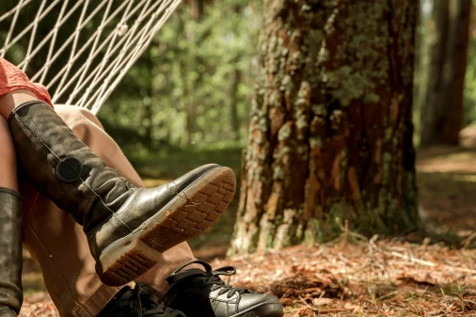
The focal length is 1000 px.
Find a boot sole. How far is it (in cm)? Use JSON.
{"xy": [168, 228], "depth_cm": 161.9}
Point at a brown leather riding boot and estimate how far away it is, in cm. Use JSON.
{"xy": [112, 196], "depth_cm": 166.7}
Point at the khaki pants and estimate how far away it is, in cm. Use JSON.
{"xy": [72, 241], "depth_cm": 181.0}
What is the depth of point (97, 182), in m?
1.679
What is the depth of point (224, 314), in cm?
178.1
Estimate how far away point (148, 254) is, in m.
1.630
